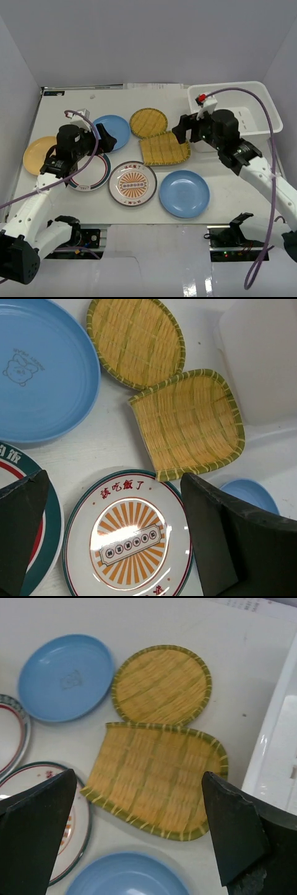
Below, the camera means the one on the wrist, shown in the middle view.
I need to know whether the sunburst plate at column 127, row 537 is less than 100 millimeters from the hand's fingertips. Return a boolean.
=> false
